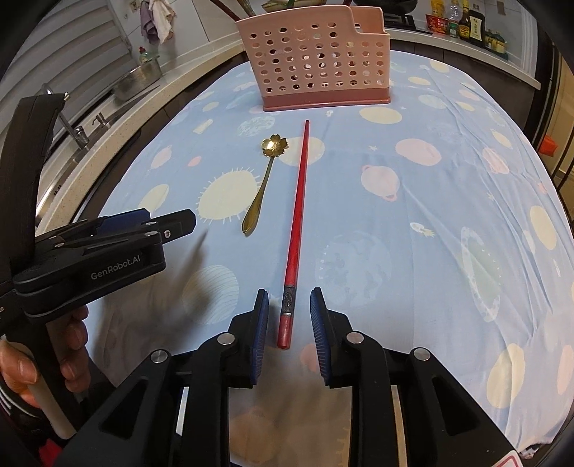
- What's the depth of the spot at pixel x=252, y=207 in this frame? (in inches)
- Around 7.3 inches
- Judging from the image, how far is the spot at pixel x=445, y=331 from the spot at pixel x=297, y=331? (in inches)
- Around 3.8 inches
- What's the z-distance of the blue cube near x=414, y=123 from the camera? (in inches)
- No blue cube in this image
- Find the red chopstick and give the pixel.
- x=296, y=230
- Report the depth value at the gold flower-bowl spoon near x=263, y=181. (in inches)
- Around 7.9 inches
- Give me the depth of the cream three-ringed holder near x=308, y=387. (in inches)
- No cream three-ringed holder in view
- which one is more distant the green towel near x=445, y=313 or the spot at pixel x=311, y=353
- Not in view
